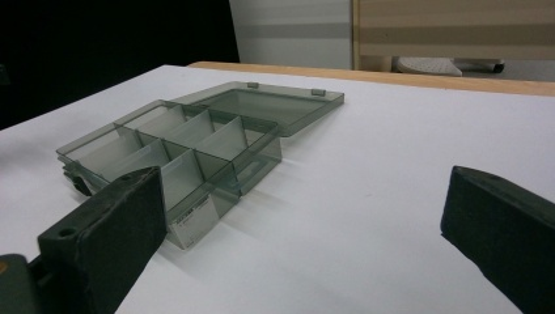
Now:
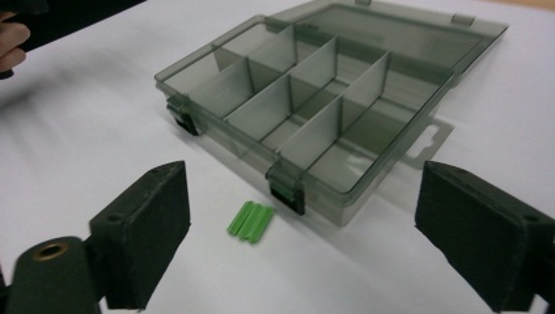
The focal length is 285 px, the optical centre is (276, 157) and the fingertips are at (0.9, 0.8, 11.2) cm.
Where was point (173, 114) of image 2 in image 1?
[68, 179]
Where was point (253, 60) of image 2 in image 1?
[141, 132]
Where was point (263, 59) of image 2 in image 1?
[149, 130]
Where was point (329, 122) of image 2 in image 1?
[188, 169]
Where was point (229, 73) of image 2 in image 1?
[119, 143]
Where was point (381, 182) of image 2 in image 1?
[227, 212]
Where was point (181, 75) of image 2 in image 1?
[83, 148]
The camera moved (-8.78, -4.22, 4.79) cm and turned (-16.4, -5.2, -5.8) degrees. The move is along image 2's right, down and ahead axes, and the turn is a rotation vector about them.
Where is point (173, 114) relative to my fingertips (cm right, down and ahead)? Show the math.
Same point in image 1: (68, 179)
Lens distortion: small
With the camera's turn undone = (68, 179) rotated by (16.4, 5.2, 5.8) degrees = (103, 78)
Shift in x = 103 - 173 = -70 px
Pixels from centre = 103 - 276 = -173 px
Depth = (focal length * move right - pixels from centre * move ahead) / shift = (285 * (-8.78) - (-173) * 4.79) / (-70) = (-2502.3 - (-828.67)) / (-70) = -1673.63 / (-70) = 23.9 cm
Right of the camera = (x - centre x) * depth / focal length = (173 - 276) * 23.9 / 285 = -8.6 cm
Down from the camera = (y - centre y) * depth / focal length = (114 - 157) * 23.9 / 285 = -3.6 cm
Offset = (right, down, depth) - fingertips = (-8.6, -3.6, 23.9) - (0.9, 0.8, 11.2) = (-9.5, -4.4, 12.7) cm
Between the fingers? no
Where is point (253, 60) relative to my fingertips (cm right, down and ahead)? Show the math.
Same point in image 1: (141, 132)
Lens distortion: small
With the camera's turn undone = (141, 132) rotated by (16.4, 5.2, 5.8) degrees = (170, 35)
Shift in x = 170 - 253 = -83 px
Pixels from centre = 170 - 276 = -106 px
Depth = (focal length * move right - pixels from centre * move ahead) / shift = (285 * (-8.78) - (-106) * 4.79) / (-83) = (-2502.3 - (-507.74)) / (-83) = -1994.56 / (-83) = 24.0 cm
Right of the camera = (x - centre x) * depth / focal length = (253 - 276) * 24.0 / 285 = -1.9 cm
Down from the camera = (y - centre y) * depth / focal length = (60 - 157) * 24.0 / 285 = -8.2 cm
Offset = (right, down, depth) - fingertips = (-1.9, -8.2, 24.0) - (0.9, 0.8, 11.2) = (-2.8, -9.0, 12.8) cm
Between the fingers? no
